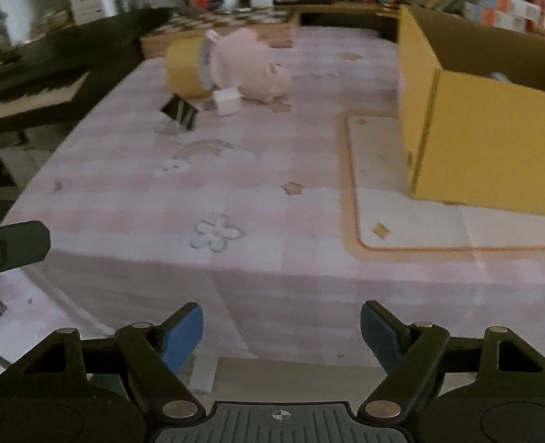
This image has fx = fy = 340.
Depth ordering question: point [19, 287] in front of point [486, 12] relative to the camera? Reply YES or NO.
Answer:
YES
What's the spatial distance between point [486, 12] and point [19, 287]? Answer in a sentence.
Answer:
Point [486, 12] and point [19, 287] sit about 98 cm from each other.
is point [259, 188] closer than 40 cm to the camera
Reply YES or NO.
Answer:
YES
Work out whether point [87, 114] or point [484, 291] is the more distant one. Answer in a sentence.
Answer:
Seen from the camera, of point [87, 114] and point [484, 291] the further one is point [87, 114].
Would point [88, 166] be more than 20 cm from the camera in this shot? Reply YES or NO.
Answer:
YES
